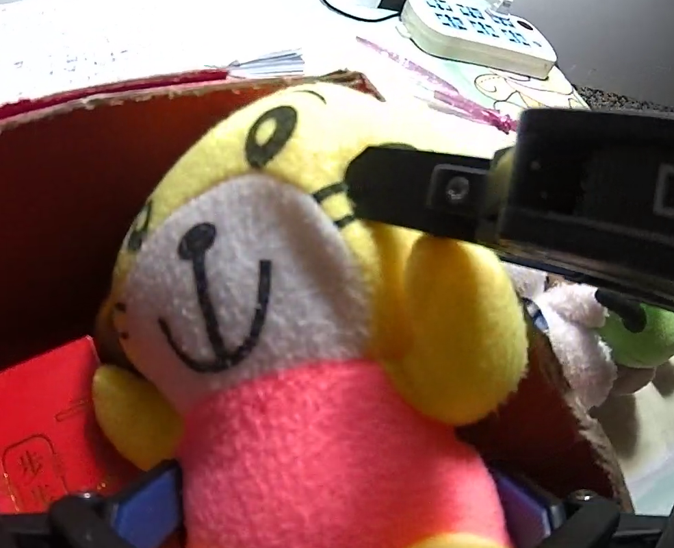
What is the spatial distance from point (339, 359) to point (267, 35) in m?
0.356

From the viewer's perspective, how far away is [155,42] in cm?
35.3

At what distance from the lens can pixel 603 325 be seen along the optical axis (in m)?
0.230

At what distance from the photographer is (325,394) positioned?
0.107 metres

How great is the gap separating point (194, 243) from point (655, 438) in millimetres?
313

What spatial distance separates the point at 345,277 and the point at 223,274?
2.8 centimetres

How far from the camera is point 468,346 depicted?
103 millimetres

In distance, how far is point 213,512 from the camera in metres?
0.106

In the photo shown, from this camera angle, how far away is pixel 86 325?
208mm

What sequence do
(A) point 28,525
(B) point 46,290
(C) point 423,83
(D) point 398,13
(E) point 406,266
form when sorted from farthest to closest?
1. (D) point 398,13
2. (C) point 423,83
3. (B) point 46,290
4. (E) point 406,266
5. (A) point 28,525

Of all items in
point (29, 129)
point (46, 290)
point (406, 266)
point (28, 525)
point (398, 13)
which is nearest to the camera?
point (28, 525)

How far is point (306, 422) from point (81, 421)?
0.101 m

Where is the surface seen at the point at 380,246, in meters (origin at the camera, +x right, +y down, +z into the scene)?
(0.010, -0.006, 0.112)

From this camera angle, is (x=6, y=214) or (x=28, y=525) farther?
(x=6, y=214)

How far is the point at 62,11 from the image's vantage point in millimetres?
366

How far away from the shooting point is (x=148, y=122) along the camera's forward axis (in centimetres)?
15.7

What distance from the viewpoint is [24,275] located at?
172 millimetres

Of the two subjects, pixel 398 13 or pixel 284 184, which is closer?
pixel 284 184

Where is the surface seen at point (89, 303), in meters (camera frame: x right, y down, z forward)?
(-0.106, 0.010, 0.200)

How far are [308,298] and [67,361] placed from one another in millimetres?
112

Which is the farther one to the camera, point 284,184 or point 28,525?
point 284,184

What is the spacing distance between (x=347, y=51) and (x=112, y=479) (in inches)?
15.84

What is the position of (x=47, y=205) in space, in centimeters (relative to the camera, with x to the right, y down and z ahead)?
(-10.1, -2.7, 15.7)
